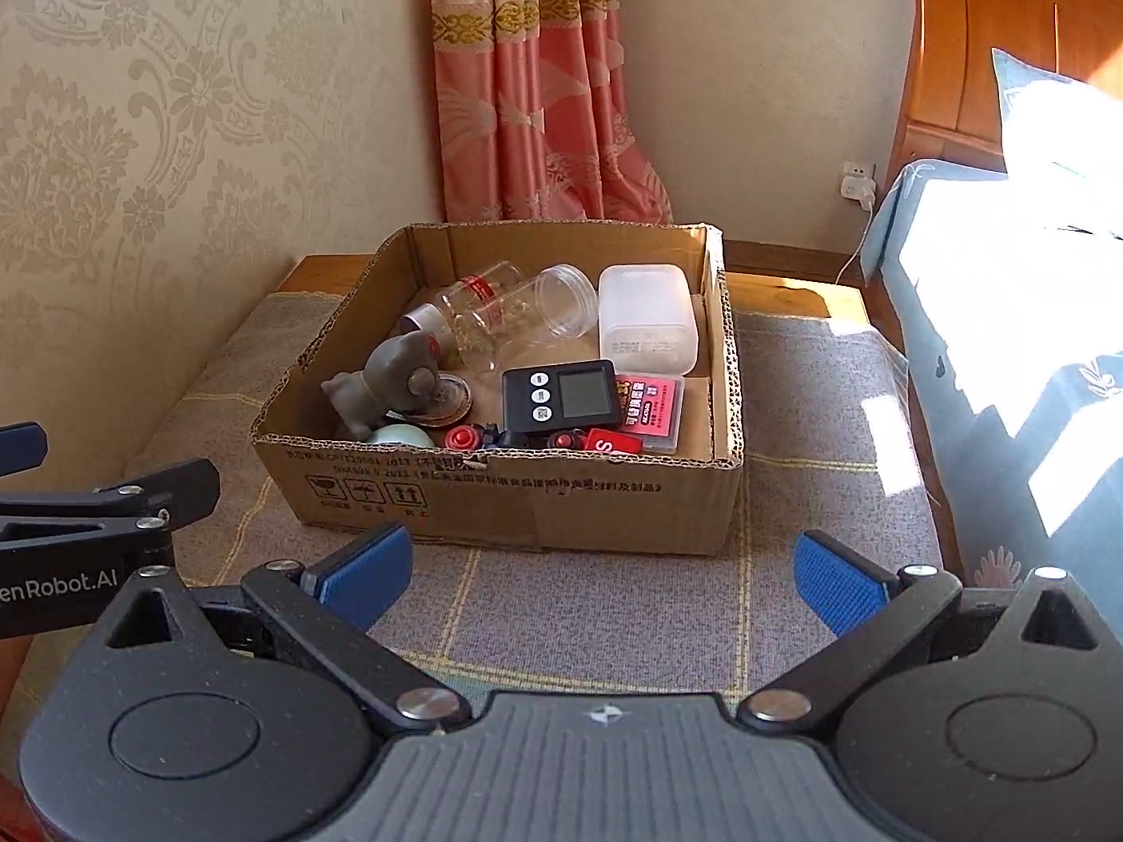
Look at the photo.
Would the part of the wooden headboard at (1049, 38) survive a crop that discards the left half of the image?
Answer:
Yes.
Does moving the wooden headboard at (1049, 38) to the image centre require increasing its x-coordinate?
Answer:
No.
